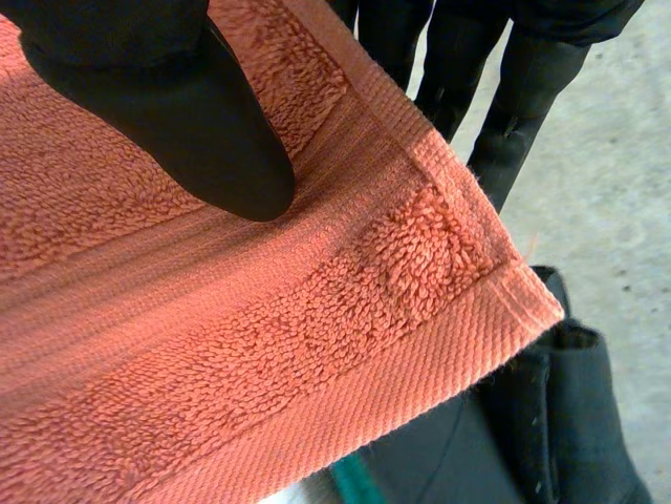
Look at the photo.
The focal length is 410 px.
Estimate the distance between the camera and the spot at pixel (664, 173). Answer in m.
About 0.483 m
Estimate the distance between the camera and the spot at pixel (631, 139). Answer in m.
About 0.486 m
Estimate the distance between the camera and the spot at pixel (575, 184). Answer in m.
About 0.526 m
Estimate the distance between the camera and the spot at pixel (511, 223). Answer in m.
About 0.573 m
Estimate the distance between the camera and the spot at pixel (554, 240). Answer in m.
About 0.558 m
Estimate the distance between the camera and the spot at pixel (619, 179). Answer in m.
About 0.504 m
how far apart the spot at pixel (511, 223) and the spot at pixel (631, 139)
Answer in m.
About 0.167 m
